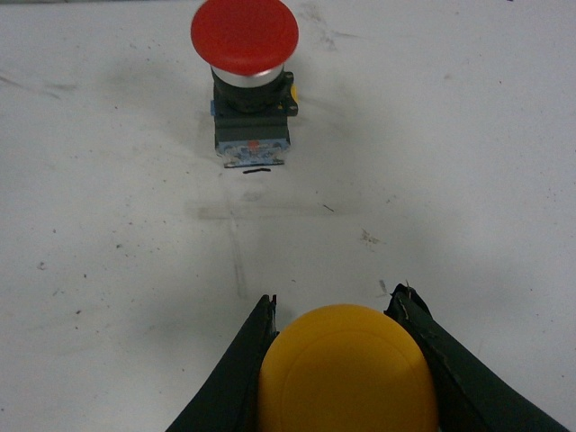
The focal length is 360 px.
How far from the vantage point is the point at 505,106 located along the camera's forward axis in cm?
21.6

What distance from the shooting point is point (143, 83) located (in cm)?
20.5

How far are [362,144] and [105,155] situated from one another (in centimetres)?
13.8

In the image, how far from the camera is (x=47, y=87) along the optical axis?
20.0 centimetres

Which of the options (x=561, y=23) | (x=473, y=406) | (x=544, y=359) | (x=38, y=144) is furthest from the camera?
(x=561, y=23)

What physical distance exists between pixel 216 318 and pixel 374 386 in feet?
0.338

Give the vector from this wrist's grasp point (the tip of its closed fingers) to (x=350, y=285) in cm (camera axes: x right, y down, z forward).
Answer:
(2.2, 0.9, 7.0)

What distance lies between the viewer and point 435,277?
17.5cm

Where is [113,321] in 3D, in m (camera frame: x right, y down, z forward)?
(-0.078, 0.045, 0.158)

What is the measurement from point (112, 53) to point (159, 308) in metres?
0.155

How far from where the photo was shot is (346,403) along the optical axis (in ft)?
0.233

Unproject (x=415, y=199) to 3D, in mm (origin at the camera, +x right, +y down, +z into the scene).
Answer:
(67, -11, 190)

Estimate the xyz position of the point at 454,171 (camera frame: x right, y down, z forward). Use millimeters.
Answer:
(92, -27, 197)

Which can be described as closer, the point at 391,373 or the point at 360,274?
the point at 391,373

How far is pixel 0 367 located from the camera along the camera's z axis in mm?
149

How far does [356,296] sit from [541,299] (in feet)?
0.304

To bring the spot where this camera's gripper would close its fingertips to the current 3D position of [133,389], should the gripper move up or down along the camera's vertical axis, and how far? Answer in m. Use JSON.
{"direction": "down", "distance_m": 0.049}

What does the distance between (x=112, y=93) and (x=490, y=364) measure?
23.9 centimetres

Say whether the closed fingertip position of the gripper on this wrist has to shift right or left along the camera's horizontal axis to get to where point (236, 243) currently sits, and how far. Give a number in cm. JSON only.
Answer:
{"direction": "left", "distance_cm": 3.3}

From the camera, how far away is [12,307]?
0.158 metres

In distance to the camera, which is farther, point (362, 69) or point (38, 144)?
point (362, 69)

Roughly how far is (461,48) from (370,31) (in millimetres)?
60

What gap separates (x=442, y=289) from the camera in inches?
6.82

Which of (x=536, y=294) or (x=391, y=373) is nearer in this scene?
(x=391, y=373)

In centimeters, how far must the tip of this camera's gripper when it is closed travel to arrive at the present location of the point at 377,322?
2.6

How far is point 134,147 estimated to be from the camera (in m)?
0.190

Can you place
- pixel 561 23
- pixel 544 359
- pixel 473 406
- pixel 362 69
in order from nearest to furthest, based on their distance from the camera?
1. pixel 473 406
2. pixel 544 359
3. pixel 362 69
4. pixel 561 23
